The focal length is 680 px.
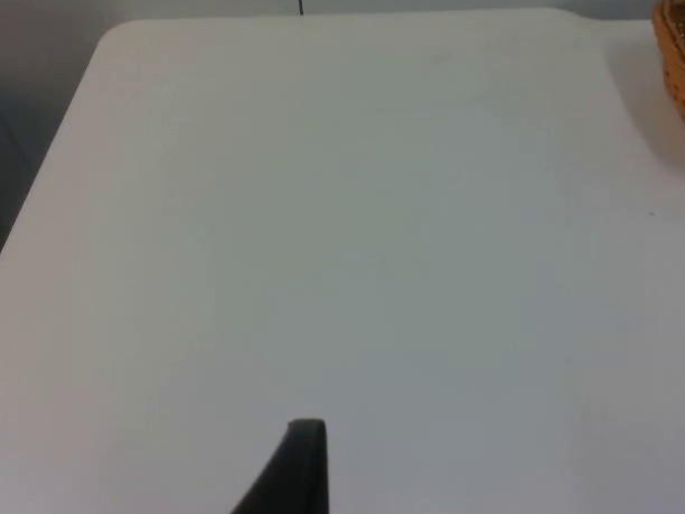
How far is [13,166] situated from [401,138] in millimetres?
564

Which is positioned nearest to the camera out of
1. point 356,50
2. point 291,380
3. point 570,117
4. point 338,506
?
point 338,506

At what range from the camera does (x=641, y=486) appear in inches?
15.18

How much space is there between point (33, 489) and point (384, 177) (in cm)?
33.9

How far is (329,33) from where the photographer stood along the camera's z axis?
2.371 feet

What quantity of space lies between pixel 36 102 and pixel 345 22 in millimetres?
385

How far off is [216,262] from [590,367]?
27.0 centimetres

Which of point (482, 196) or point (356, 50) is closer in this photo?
point (482, 196)

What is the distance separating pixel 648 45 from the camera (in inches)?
26.92

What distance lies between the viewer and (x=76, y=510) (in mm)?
386

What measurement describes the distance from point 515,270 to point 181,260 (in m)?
0.245

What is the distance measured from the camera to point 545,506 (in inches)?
14.95

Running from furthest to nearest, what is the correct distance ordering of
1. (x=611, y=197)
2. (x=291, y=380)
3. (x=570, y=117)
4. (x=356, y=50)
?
(x=356, y=50), (x=570, y=117), (x=611, y=197), (x=291, y=380)

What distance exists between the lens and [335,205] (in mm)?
547

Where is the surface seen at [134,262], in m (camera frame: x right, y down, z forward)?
(-0.154, 0.004, 0.513)

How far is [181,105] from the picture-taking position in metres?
0.647

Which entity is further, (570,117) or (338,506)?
(570,117)

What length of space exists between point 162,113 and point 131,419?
318mm

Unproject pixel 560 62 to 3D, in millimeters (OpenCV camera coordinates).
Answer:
(210, -187, 670)

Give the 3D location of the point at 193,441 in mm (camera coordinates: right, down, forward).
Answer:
(-90, 111, 412)

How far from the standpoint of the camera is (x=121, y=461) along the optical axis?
0.405m

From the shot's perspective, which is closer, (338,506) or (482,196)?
(338,506)

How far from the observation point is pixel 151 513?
0.383 metres
